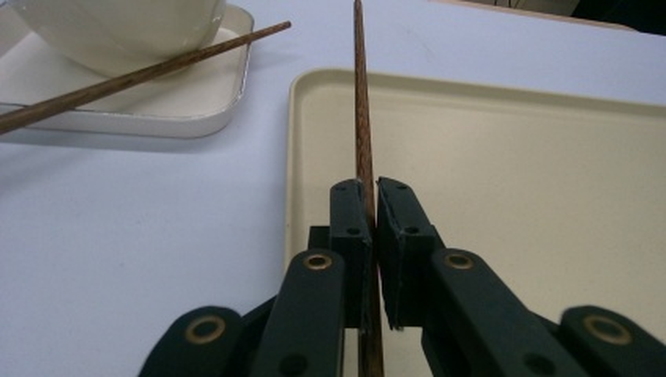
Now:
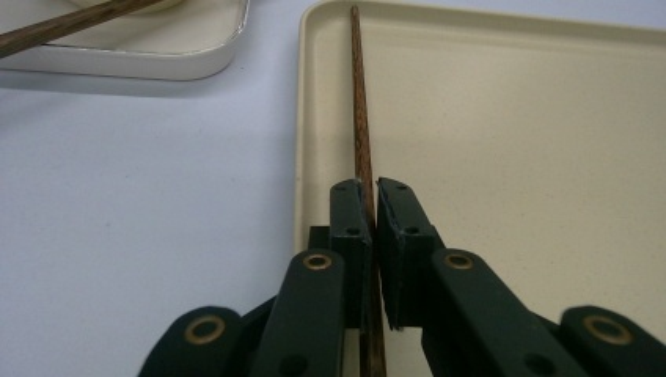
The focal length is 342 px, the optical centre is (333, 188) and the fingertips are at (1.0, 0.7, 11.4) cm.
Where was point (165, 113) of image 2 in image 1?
[172, 167]
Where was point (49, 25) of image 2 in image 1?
[79, 95]
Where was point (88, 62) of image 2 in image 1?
[108, 123]
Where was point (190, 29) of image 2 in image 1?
[195, 93]
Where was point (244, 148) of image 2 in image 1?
[241, 197]
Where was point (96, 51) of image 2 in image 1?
[116, 115]
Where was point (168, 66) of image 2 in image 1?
[177, 128]
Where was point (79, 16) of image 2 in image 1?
[103, 86]
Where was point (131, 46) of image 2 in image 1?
[144, 109]
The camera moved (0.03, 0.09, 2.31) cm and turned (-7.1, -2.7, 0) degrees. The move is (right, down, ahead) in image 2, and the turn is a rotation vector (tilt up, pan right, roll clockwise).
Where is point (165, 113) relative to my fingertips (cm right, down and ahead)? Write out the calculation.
Match in image 1: (172, 167)
Lens distortion: small
Without the rotation = (172, 167) rotated by (7.1, 2.7, 0) degrees = (189, 125)
Parallax in x = 189 − 165 = 24 px
Pixels from centre = 189 − 333 = -144 px
Depth = (focal length × move right − pixels from centre × move ahead) ÷ parallax = (342 × 0.03 − (-144) × 2.31) ÷ 24 = (10.26 − (-332.64)) ÷ 24 = 342.9 ÷ 24 = 14.3 cm
Right of the camera = (x − centre x) × depth ÷ focal length = (165 − 333) × 14.3 ÷ 342 = -7.0 cm
Down from the camera = (y − centre y) × depth ÷ focal length = (113 − 188) × 14.3 ÷ 342 = -3.1 cm
From the fingertips = (right, down, depth) − fingertips = (-7.0, -3.1, 14.3) − (1.0, 0.7, 11.4) = (-8.0, -3.8, 2.9) cm
Is that point where the fingertips would close? no
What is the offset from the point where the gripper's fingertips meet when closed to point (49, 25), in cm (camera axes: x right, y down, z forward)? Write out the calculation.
Match in image 1: (79, 95)
Lens distortion: small
Without the rotation = (79, 95) rotated by (7.1, 2.7, 0) degrees = (93, 52)
Parallax in x = 93 − 49 = 44 px
Pixels from centre = 93 − 333 = -240 px
Depth = (focal length × move right − pixels from centre × move ahead) ÷ parallax = (342 × 0.03 − (-240) × 2.31) ÷ 44 = (10.26 − (-554.4)) ÷ 44 = 564.66 ÷ 44 = 12.8 cm
Right of the camera = (x − centre x) × depth ÷ focal length = (49 − 333) × 12.8 ÷ 342 = -10.6 cm
Down from the camera = (y − centre y) × depth ÷ focal length = (25 − 188) × 12.8 ÷ 342 = -6.1 cm
From the fingertips = (right, down, depth) − fingertips = (-10.6, -6.1, 12.8) − (1.0, 0.7, 11.4) = (-11.6, -6.8, 1.4) cm
Is that point where the fingertips would close? no
